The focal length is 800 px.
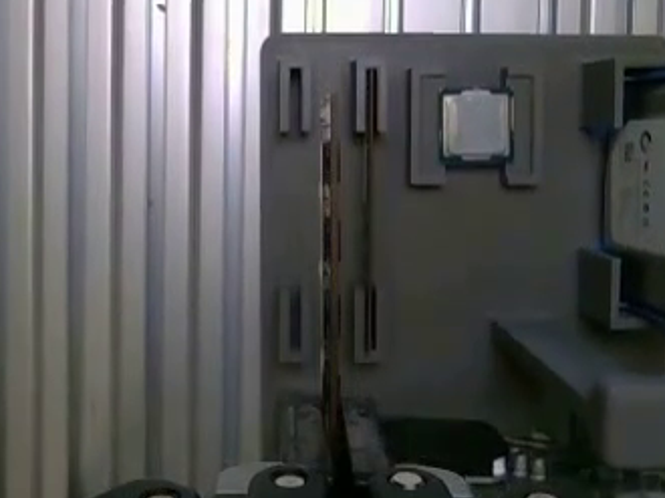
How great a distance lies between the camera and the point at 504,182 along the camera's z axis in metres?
0.40

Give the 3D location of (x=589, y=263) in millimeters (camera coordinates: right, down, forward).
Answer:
(125, 6, 400)

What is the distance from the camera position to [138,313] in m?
0.40

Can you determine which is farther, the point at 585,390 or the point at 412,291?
the point at 412,291

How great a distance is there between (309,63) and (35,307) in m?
0.18

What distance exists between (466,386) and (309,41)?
19.1 cm

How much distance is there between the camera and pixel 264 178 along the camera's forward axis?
0.39m

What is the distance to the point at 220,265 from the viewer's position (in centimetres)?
40.3

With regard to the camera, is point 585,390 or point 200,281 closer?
point 585,390

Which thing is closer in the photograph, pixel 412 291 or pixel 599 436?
pixel 599 436

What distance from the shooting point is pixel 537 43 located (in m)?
0.40

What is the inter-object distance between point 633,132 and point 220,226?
20.1 centimetres

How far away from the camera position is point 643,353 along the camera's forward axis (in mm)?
424

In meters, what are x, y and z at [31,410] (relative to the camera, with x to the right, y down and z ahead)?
(-0.154, 0.082, 0.405)

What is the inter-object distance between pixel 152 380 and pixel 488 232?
186mm

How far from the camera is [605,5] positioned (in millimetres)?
402

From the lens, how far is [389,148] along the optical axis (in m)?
0.39
